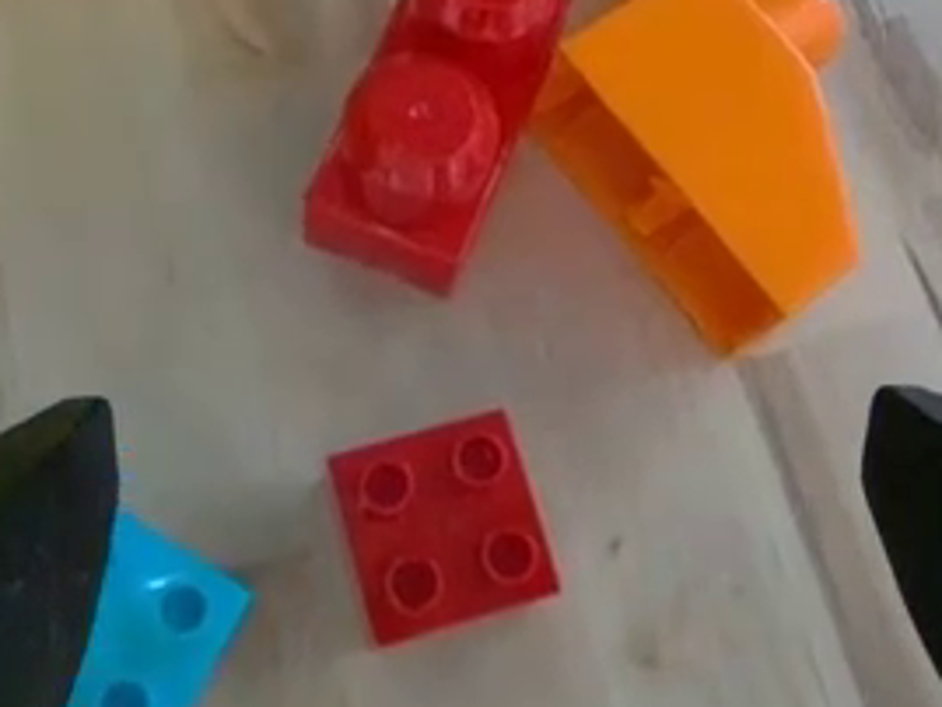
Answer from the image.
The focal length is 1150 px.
the red square brick at pixel x=446, y=526 width (real):
31 millimetres.
the red two-stud brick at pixel x=432, y=113 to the wedges at pixel x=660, y=26 straight line:
48 millimetres.
